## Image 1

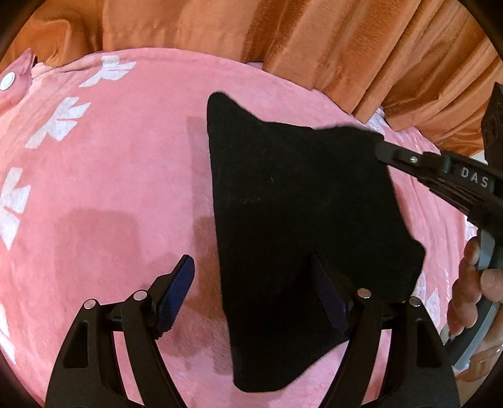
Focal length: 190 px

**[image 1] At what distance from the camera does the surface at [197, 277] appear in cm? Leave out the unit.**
13.2

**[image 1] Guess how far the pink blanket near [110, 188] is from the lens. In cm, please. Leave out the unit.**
14.1

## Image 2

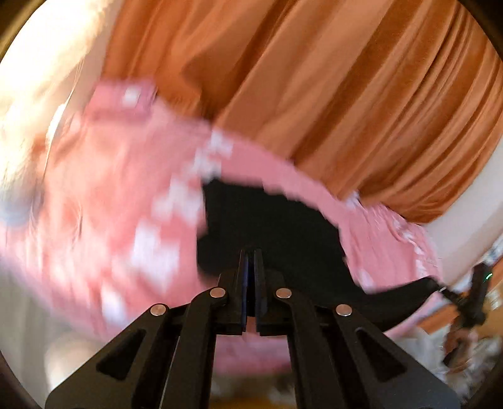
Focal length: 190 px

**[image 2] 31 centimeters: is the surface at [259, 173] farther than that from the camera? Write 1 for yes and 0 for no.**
1

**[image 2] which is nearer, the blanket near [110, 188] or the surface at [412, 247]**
blanket near [110, 188]

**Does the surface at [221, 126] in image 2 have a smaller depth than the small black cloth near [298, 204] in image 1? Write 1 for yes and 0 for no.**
0

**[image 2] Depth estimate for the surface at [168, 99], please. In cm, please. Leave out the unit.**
50.6

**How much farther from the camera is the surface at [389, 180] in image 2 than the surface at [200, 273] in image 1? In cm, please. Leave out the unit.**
62.0

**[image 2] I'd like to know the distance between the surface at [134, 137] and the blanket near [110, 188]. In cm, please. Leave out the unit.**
22.0

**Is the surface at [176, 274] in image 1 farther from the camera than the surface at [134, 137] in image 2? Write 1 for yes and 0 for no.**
0

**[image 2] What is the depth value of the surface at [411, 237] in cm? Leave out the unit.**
88.6

